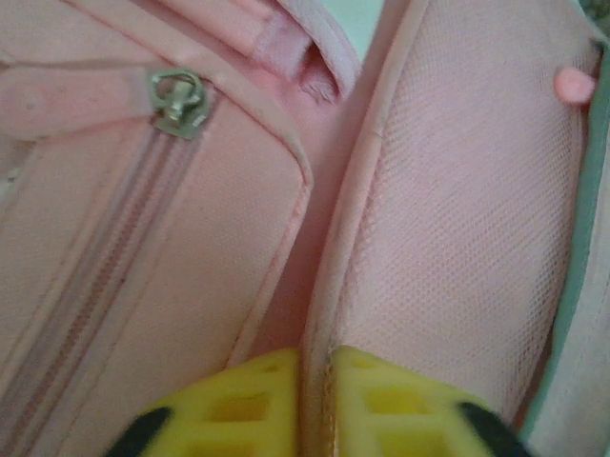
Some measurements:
Please report the distance between the lens and the zippered pocket seen at (192, 268). Measure in centimetres.
=> Around 9.1 cm
How long would a straight line from the zippered pocket seen at (192, 268) to pixel (51, 380) be, in centimetres?
=> Around 3.7 cm
Pixel (539, 221): less than 29 cm from camera? Yes or no?
=> Yes
Report the depth value at pixel (301, 63). Measure in centimetres.
=> Around 10.3 cm
Work out how far pixel (51, 380) is from the camera's viewpoint. Measure in centimetres.
=> Around 7.9 cm
Pixel (205, 132) is how far from pixel (152, 375), in centimetres?
=> Around 6.0 cm
